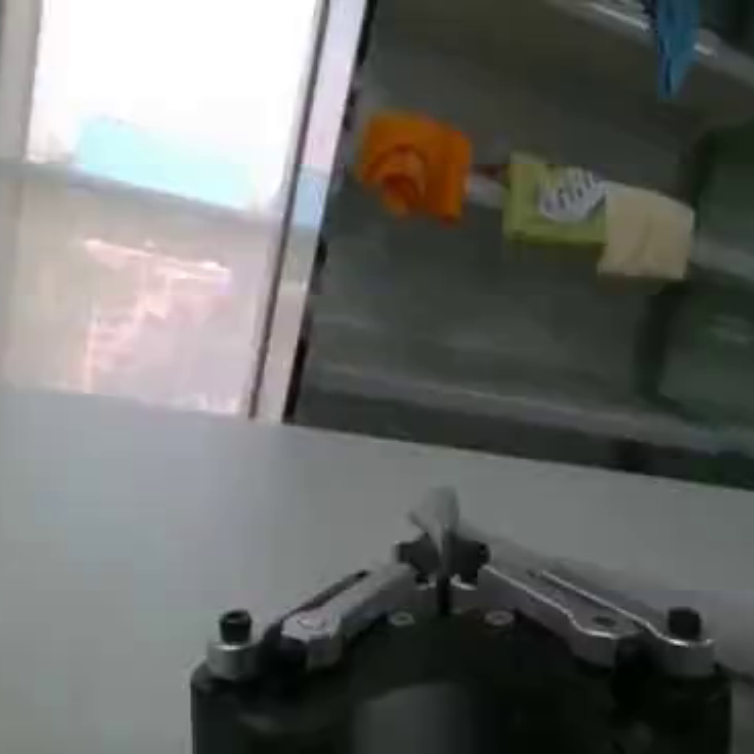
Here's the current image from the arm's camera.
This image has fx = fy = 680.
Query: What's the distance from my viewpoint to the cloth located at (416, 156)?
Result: ~107.8 cm
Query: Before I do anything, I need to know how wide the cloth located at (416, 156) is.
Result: ~17.5 cm
